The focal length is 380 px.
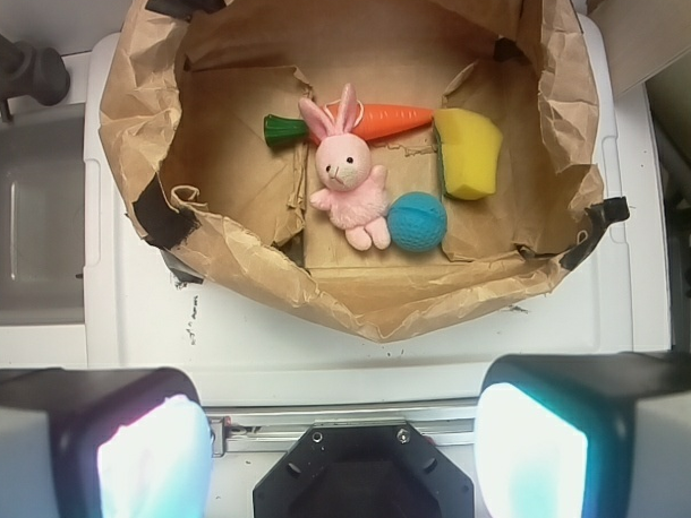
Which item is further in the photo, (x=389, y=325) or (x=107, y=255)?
(x=107, y=255)

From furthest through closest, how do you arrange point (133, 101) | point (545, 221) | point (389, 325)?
point (545, 221) → point (133, 101) → point (389, 325)

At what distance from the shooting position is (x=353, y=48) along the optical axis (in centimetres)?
27.3

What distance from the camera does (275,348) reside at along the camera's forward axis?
26.7 cm

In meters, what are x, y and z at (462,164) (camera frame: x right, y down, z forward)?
(0.076, -0.061, 0.243)

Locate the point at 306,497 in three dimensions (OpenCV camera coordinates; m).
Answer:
(-0.025, 0.156, 0.236)

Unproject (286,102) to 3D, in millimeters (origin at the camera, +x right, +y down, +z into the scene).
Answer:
(-44, -116, 271)

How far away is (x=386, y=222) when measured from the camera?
0.839 feet

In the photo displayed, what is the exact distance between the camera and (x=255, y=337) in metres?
0.267

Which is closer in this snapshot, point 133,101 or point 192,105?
point 133,101

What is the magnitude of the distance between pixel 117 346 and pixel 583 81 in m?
0.334

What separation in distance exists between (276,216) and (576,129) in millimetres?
188

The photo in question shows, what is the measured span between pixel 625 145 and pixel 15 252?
1.648 ft

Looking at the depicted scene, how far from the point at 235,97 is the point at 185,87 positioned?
38 millimetres

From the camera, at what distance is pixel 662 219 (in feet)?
0.916

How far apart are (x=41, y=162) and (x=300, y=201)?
22.9 cm

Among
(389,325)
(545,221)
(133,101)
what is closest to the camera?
(389,325)

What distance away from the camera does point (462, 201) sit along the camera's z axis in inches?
10.57

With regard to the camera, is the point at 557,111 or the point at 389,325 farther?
the point at 557,111

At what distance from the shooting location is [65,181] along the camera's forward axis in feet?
0.938

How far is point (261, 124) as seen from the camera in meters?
0.272

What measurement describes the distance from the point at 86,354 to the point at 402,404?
0.797ft

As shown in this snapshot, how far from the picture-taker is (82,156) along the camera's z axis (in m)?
0.285
